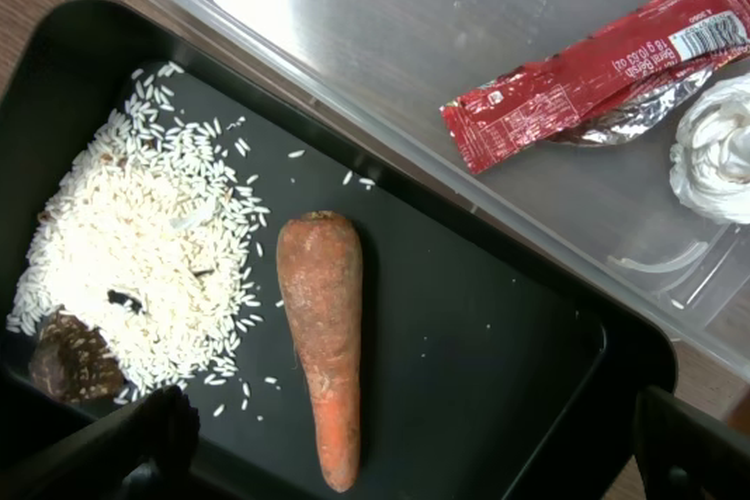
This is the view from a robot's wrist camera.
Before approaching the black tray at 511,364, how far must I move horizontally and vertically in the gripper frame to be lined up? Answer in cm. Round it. right: 5, down: 7
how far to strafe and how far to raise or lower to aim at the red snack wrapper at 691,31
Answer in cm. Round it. right: 11, up: 7
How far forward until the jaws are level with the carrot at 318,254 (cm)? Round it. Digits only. 8
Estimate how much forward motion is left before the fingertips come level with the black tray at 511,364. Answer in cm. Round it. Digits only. 10
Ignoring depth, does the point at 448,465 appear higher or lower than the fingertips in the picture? lower
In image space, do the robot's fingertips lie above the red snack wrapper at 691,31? no
